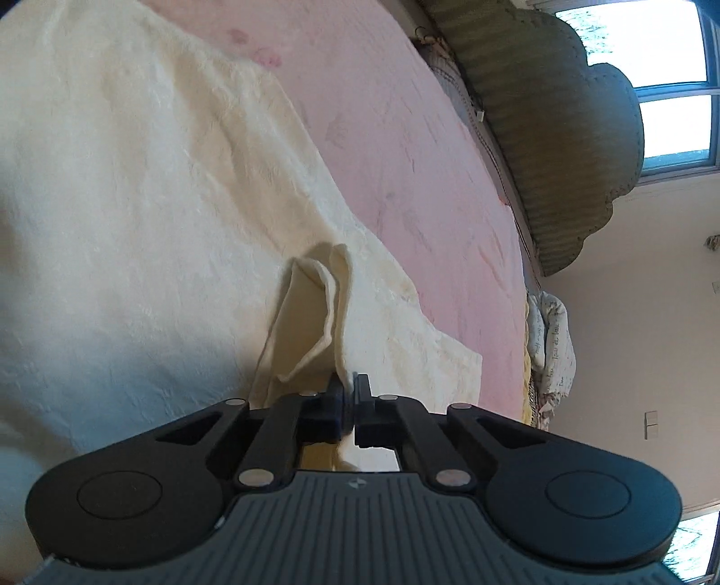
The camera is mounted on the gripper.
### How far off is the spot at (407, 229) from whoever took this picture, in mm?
310mm

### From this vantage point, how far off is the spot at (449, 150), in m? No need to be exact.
0.49m

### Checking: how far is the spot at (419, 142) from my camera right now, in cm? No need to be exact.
38cm

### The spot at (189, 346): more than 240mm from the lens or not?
no

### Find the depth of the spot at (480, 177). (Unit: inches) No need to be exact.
25in

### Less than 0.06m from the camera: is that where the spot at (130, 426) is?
no

